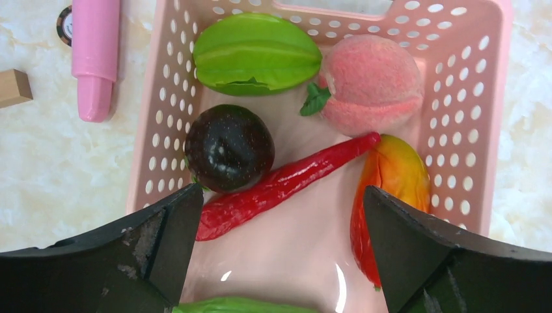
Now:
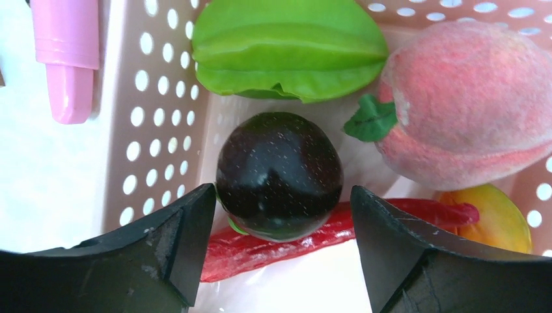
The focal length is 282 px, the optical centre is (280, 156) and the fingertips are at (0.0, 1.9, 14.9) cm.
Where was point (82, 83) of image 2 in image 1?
[104, 90]
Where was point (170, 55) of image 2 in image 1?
[181, 60]
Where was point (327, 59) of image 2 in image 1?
[283, 60]
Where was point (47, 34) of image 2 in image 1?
[82, 54]
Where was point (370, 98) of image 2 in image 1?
[313, 84]
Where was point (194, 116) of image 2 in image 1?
[192, 108]
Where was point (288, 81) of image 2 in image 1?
[259, 75]
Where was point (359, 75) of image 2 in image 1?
[305, 71]
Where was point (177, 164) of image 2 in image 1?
[181, 141]
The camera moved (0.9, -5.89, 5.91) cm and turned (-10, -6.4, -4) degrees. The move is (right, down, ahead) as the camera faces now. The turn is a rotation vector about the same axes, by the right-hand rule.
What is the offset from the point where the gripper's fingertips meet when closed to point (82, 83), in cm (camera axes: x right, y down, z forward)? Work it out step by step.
Same point in image 1: (104, 90)
Lens distortion: small
Corrected for the turn = (104, 90) rotated by (10, 6.4, 4) degrees = (143, 30)
Shift in x = 143 − 82 = 61 px
Pixels from centre = 143 − 280 = -137 px
Depth = (focal length × move right − pixels from centre × move ahead) ÷ shift = (282 × 0.9 − (-137) × 5.91) ÷ 61 = (253.8 − (-809.67)) ÷ 61 = 1063.47 ÷ 61 = 17.4 cm
Right of the camera ≈ -12.4 cm
Down from the camera ≈ -4.6 cm
Offset = (right, down, depth) − fingertips = (-12.4, -4.6, 17.4) − (0.0, 1.9, 14.9) = (-12.4, -6.5, 2.5) cm
Between the fingers? no
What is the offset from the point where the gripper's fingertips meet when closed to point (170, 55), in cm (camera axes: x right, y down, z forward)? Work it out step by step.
Same point in image 1: (181, 60)
Lens distortion: small
Corrected for the turn = (181, 60) rotated by (10, 6.4, 4) degrees = (218, -1)
Shift in y = -1 − 55 = -56 px
Pixels from centre = -1 − 156 = -157 px
Depth = (focal length × move down − pixels from centre × move ahead) ÷ shift = (282 × (-5.89) − (-157) × 5.91) ÷ (-56) = (-1660.98 − (-927.87)) ÷ (-56) = -733.11 ÷ (-56) = 13.1 cm
Right of the camera = (x − centre x) × depth ÷ focal length = (170 − 280) × 13.1 ÷ 282 = -5.1 cm
Down from the camera = (y − centre y) × depth ÷ focal length = (55 − 156) × 13.1 ÷ 282 = -4.7 cm
Offset = (right, down, depth) − fingertips = (-5.1, -4.7, 13.1) − (0.0, 1.9, 14.9) = (-5.1, -6.6, -1.8) cm
Between the fingers? no
